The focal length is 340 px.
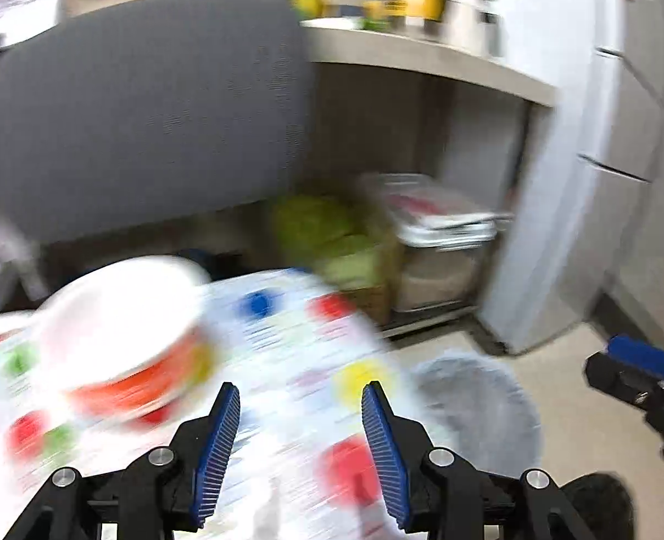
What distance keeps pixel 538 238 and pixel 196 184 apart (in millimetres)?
795

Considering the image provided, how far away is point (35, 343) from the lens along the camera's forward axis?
0.182m

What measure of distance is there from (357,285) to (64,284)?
87.3 centimetres

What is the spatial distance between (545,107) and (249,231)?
29.94 inches

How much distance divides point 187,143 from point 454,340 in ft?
2.890

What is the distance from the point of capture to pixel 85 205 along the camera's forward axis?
0.294m

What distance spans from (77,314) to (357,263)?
57.1cm

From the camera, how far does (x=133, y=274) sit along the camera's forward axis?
267 millimetres

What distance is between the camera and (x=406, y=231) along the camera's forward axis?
72.9cm

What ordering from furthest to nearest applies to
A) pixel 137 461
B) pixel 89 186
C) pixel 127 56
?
pixel 89 186
pixel 127 56
pixel 137 461

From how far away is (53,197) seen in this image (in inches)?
10.70

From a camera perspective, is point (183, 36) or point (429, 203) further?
point (429, 203)

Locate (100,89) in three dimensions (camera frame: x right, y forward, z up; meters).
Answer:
(-0.228, 0.252, 0.196)

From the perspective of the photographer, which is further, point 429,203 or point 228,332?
point 429,203

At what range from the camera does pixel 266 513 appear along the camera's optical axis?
0.168 metres

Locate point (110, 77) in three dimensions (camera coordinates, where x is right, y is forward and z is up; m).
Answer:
(-0.217, 0.252, 0.207)

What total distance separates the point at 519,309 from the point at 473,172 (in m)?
0.411

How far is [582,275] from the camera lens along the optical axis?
79.2 centimetres

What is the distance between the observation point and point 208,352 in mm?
286

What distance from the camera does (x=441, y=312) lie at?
2.906 ft

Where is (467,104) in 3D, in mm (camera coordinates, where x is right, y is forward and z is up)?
(407, 864, 494)

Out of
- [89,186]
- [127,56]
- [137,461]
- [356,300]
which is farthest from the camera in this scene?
[356,300]

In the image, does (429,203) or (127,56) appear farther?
(429,203)
